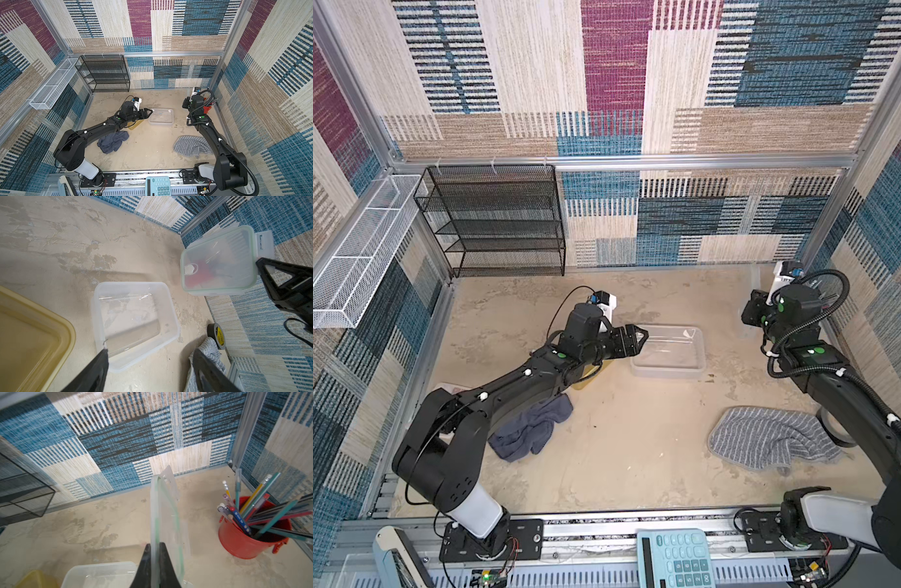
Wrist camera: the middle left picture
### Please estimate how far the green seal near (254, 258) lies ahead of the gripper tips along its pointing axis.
Roughly 7.3 inches.

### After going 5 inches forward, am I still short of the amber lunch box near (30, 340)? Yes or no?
No.

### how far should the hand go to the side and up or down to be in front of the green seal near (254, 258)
Right 9.0 inches and up 1.5 inches.

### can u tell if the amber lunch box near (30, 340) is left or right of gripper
Left.

